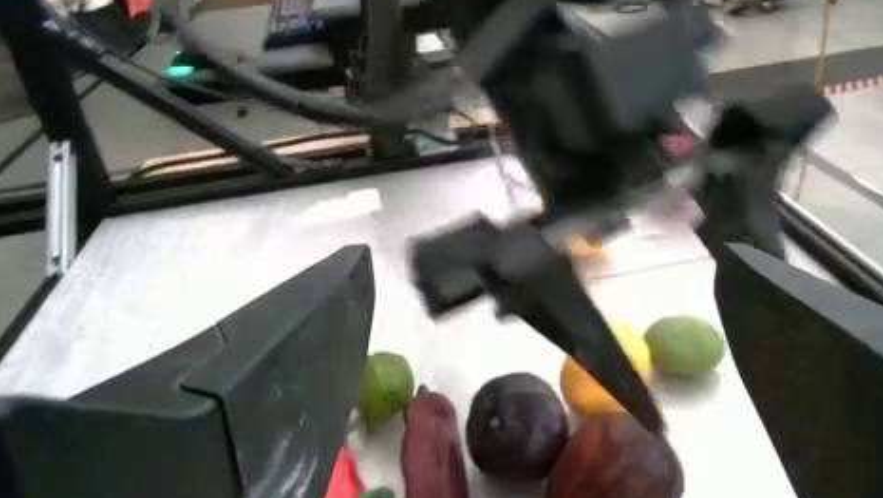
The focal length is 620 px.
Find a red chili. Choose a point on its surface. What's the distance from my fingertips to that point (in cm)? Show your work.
Where the fingertips would meet: pixel (547, 275), depth ≈ 10.9 cm
Red chili: pixel (432, 449), depth ≈ 37.3 cm
Forward = object depth − fingertip depth = 37.3 − 10.9 = 26.4 cm
Right of the fingertips ≈ -4.4 cm
Down from the fingertips ≈ 15.0 cm
Straight-line distance = √(forward² + right² + down²) = √(26.4² + (-4.4)² + 15.0²) = 30.7 cm
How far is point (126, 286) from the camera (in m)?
0.62
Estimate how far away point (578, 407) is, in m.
0.40
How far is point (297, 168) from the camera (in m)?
0.77
